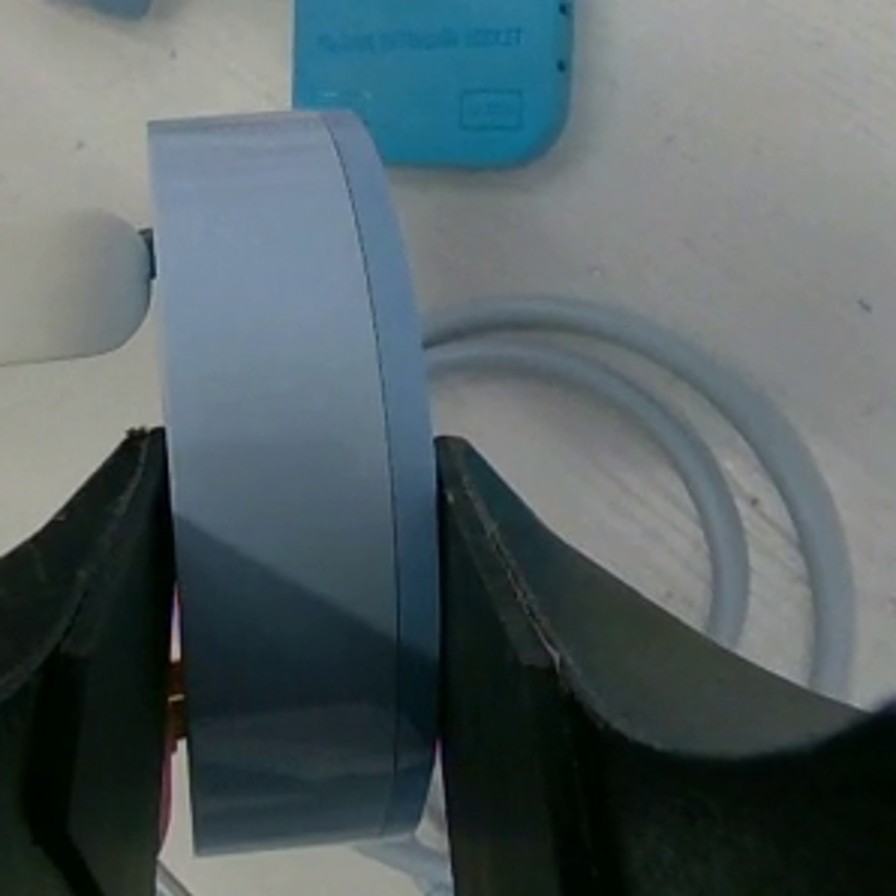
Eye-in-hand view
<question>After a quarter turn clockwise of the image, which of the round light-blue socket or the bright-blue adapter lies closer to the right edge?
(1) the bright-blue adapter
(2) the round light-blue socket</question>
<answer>1</answer>
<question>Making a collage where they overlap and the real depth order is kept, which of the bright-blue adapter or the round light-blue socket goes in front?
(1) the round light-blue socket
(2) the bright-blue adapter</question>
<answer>1</answer>
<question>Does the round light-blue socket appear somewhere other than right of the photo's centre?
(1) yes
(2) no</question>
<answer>1</answer>
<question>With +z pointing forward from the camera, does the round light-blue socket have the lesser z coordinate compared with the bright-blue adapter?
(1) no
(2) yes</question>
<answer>2</answer>
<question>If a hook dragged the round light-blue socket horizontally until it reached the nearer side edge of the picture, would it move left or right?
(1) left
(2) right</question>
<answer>1</answer>
